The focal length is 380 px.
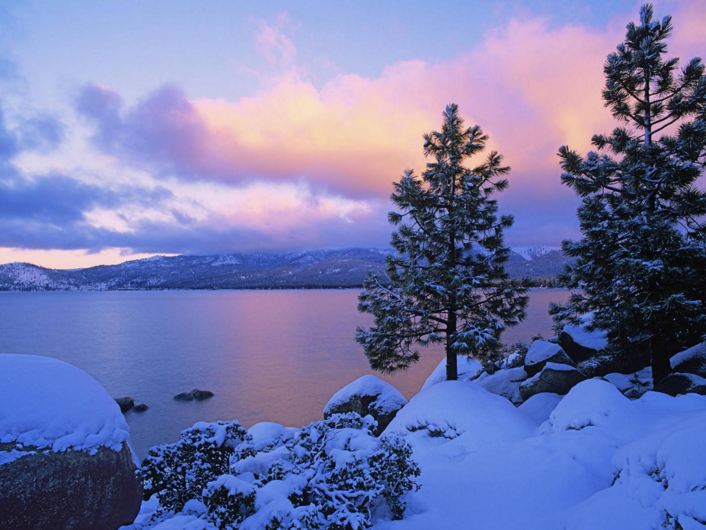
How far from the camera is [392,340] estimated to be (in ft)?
51.8

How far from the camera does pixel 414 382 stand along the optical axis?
100 ft

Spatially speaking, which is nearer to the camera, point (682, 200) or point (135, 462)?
point (135, 462)

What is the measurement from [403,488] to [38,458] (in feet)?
18.6

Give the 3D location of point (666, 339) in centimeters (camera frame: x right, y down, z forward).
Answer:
(1034, 245, 1252)

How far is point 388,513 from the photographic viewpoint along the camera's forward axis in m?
6.99

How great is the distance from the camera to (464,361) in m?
26.6

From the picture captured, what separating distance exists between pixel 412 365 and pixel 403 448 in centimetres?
3040

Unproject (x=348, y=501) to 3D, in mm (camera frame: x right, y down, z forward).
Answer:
(-69, 3418, 5492)

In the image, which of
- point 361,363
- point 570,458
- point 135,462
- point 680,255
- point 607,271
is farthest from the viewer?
point 361,363

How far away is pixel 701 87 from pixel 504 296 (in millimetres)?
9469

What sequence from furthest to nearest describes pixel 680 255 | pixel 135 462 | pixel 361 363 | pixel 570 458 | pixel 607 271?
pixel 361 363
pixel 607 271
pixel 680 255
pixel 570 458
pixel 135 462

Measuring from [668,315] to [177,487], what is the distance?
1397 centimetres

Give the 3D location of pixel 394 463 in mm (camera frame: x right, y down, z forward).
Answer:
(760, 3627, 6938)

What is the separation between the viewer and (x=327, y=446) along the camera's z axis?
6871mm

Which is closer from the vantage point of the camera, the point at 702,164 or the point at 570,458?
the point at 570,458

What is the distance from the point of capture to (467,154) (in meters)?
15.9

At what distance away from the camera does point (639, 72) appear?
14094mm

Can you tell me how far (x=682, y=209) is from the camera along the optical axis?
42.8ft

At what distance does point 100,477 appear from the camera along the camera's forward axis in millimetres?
5566

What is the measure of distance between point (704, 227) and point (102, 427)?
17.8 metres

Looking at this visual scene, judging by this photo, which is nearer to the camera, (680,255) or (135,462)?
(135,462)

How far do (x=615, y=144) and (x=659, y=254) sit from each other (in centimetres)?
496
